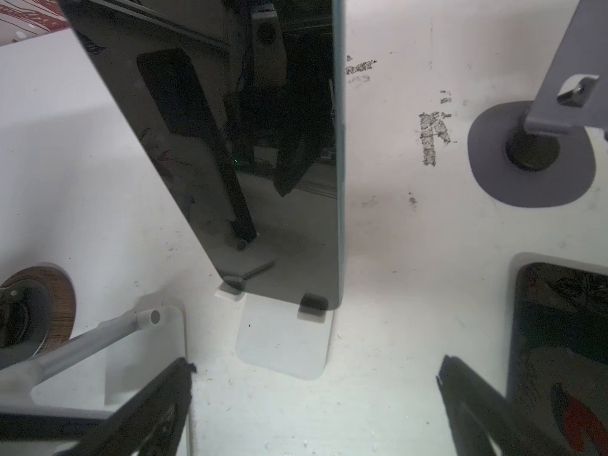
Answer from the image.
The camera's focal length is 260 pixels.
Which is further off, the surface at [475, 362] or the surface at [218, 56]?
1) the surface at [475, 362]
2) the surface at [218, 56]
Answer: 1
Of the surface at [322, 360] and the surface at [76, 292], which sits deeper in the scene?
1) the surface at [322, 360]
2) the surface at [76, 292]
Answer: 2
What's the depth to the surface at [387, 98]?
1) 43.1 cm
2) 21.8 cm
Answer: 2
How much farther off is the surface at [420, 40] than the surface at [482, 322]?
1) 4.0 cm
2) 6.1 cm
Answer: 2
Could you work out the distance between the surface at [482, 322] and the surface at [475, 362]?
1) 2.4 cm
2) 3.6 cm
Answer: 1
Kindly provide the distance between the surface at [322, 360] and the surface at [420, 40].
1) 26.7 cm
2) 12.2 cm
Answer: 1
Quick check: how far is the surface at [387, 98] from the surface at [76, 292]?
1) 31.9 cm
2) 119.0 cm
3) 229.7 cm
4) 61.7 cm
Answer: 1
